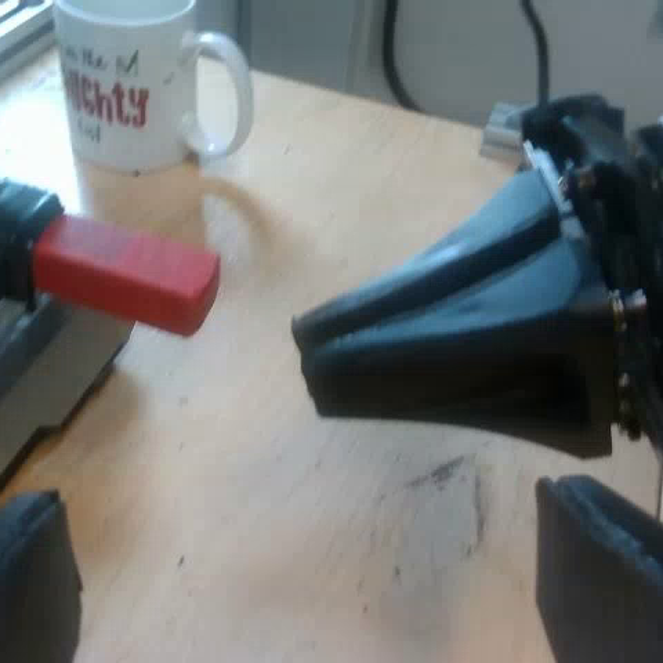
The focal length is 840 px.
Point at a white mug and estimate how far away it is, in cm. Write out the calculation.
Position in the image: (140, 83)
Edge pixels: (64, 87), (252, 87)
Span in the image = 252 − 64 = 188 px
True span ≈ 11.0 cm
Distance from the camera = focal length × true span ÷ span in the image = 840 × 11.0 ÷ 188 = 49.1 cm
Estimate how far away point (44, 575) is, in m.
0.105
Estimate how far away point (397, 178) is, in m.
0.533
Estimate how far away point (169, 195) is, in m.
0.501
